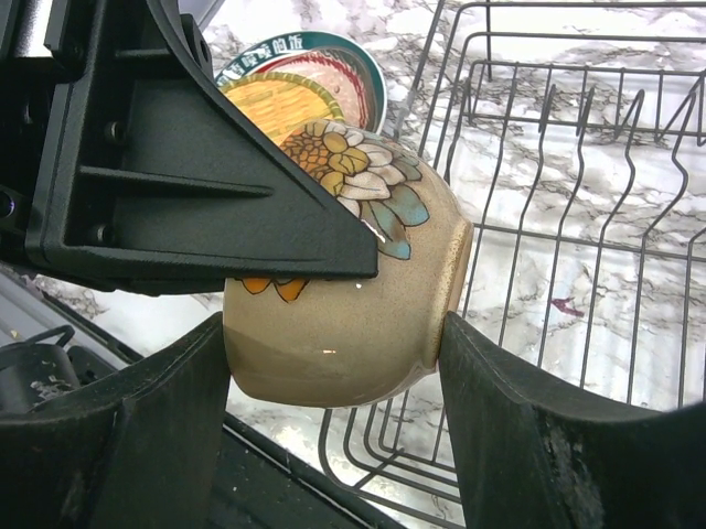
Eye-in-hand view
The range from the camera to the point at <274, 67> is 459 mm.
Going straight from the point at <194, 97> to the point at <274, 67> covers 371 mm.
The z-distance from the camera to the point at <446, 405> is 128 mm.
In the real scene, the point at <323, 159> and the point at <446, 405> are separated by 84 mm, point to point.
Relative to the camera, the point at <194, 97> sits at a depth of 127 mm.
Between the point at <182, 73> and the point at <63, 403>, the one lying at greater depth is the point at <182, 73>.
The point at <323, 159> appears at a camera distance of 135 mm.
